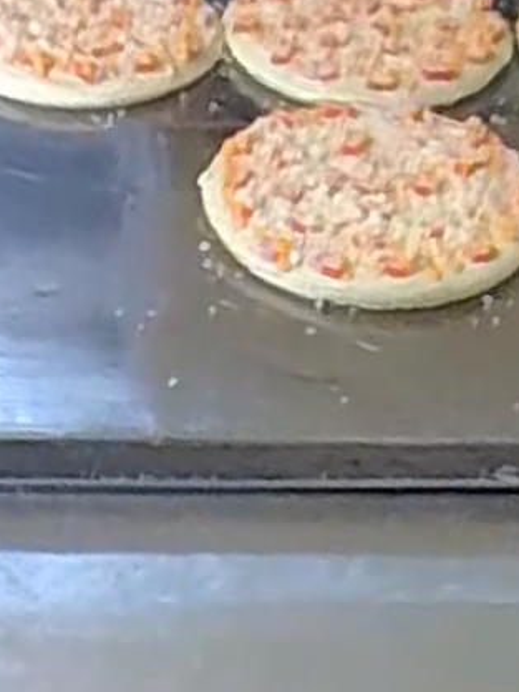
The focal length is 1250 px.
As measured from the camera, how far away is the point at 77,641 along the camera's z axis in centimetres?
56.4

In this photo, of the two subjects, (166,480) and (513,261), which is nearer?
(166,480)

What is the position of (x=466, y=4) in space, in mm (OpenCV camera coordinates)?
(153, -251, 982)

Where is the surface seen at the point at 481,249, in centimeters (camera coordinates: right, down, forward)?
(12.7, -5.4, 73.9)

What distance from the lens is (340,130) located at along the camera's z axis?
2.715 feet

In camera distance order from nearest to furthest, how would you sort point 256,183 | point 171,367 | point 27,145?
point 171,367, point 256,183, point 27,145

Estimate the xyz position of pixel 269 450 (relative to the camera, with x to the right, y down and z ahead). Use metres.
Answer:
(0.005, 0.054, 0.642)

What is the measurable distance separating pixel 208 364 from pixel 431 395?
123 millimetres

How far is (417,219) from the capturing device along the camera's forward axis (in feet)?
2.509

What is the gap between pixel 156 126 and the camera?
0.882 metres

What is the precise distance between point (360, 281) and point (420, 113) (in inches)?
7.05

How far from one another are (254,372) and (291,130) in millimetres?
203

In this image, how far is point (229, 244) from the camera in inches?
29.85

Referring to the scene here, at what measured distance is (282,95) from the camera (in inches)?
35.71

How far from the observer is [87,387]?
0.766m

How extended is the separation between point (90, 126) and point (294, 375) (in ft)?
0.939

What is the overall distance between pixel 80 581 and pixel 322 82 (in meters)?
0.440

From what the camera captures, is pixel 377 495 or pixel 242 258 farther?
pixel 242 258

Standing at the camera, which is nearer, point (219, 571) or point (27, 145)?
point (219, 571)

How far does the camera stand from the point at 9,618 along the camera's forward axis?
574 mm

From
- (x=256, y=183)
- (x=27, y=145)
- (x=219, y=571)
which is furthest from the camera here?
(x=27, y=145)

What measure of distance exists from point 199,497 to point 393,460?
102 mm

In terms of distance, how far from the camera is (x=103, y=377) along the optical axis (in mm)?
761
